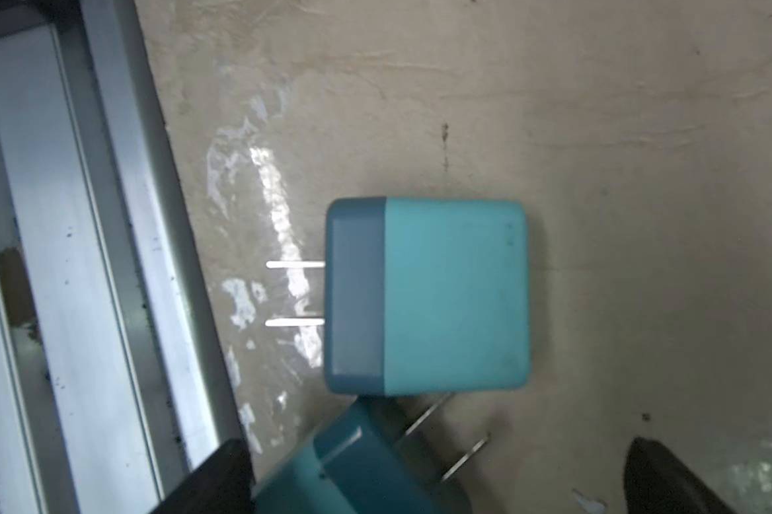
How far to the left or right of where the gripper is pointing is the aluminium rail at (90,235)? Left: 99 mm.
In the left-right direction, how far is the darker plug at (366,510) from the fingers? Left: 17 mm.
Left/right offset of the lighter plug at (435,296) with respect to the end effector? Left: 3 mm.
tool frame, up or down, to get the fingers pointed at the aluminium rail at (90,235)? Up.
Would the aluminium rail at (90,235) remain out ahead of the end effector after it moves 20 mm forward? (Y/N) Y.
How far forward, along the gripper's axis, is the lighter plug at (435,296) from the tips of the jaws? 17 mm.
